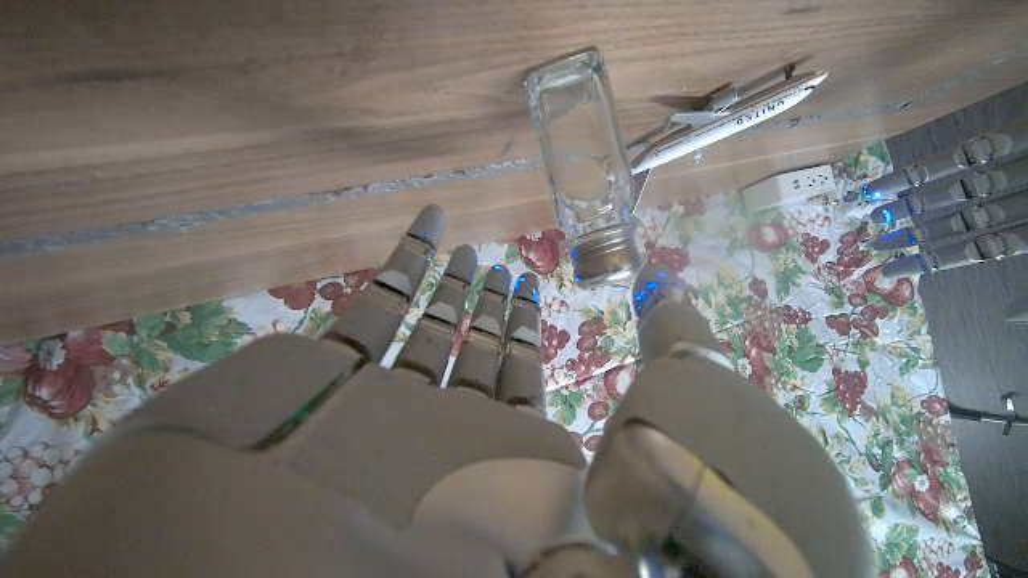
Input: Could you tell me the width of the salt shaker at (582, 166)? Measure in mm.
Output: 38 mm
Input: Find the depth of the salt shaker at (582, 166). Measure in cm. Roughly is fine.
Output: 17 cm
